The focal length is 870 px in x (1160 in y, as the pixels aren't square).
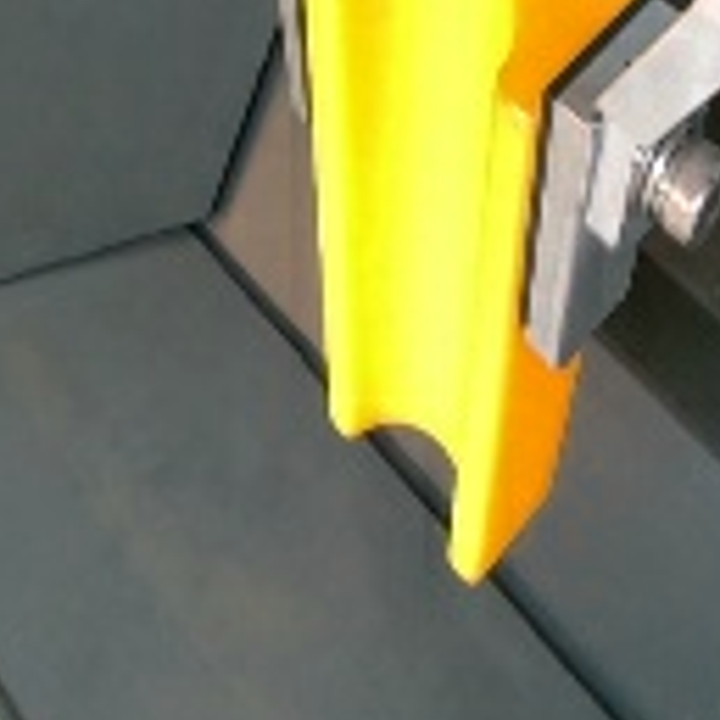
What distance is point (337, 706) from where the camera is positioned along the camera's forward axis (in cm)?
42.8

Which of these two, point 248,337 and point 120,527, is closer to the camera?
point 120,527

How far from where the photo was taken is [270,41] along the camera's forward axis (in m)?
0.481

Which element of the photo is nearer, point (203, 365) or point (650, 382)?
point (650, 382)

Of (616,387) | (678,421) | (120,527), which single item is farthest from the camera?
(120,527)

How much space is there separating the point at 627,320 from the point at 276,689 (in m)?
0.216

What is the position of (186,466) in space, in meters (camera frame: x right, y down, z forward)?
(-0.093, 0.043, 0.478)

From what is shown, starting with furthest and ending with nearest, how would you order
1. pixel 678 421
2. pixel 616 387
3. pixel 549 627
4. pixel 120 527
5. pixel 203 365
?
pixel 203 365
pixel 120 527
pixel 549 627
pixel 616 387
pixel 678 421

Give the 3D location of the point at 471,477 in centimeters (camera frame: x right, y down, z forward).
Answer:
(2.1, 1.6, 16.3)

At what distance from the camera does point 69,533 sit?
1.542ft

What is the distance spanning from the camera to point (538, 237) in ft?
0.391

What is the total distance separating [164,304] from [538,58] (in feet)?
1.390

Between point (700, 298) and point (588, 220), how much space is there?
0.290 m

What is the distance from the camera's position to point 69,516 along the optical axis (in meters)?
0.474

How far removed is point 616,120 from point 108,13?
420 mm

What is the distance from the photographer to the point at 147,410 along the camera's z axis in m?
0.492

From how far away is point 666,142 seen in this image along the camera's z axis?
3.88 inches

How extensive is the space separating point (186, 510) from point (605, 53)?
1.293ft

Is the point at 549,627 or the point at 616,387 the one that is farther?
the point at 549,627

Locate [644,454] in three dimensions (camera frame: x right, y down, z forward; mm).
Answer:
(133, 33, 401)

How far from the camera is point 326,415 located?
0.482 meters

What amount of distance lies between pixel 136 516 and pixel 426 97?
14.32 inches

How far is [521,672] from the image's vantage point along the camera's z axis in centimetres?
42.6
